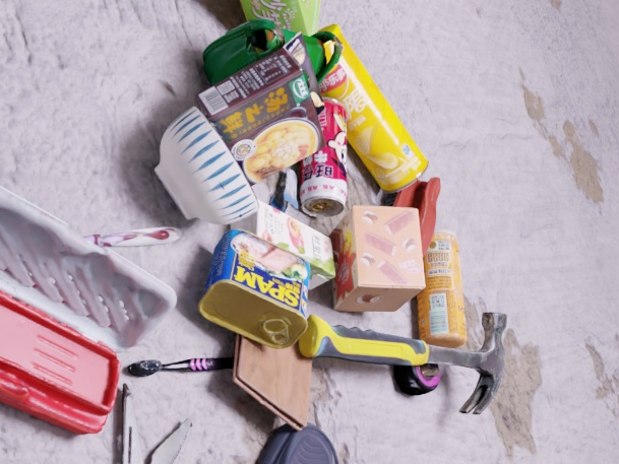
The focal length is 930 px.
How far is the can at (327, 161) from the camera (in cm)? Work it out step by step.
Opposite edges: (324, 98), (324, 217)
Physical size parallel to the image plane ≈ 13.7 cm
Size in pixels = 217 - 98 = 119 px
Distance = focal length · physical size / size in pixels = 930 · 13.7 / 119 = 107.1 cm
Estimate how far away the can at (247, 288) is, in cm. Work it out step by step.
Opposite edges: (208, 273), (307, 317)
Physical size parallel to the image plane ≈ 10.5 cm
Size in pixels = √((307 - 208)² + (317 - 273)²) = 108 px
Distance = focal length · physical size / size in pixels = 930 · 10.5 / 108 = 90.4 cm
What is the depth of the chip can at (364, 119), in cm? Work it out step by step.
Opposite edges: (315, 34), (412, 183)
Physical size parallel to the image plane ≈ 21.8 cm
Size in pixels = √((412 - 315)² + (183 - 34)²) = 178 px
Distance = focal length · physical size / size in pixels = 930 · 21.8 / 178 = 113.9 cm
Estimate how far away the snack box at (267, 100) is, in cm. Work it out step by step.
Opposite edges: (197, 108), (304, 44)
Physical size parallel to the image plane ≈ 12.5 cm
Size in pixels = √((304 - 197)² + (108 - 44)²) = 125 px
Distance = focal length · physical size / size in pixels = 930 · 12.5 / 125 = 93.0 cm
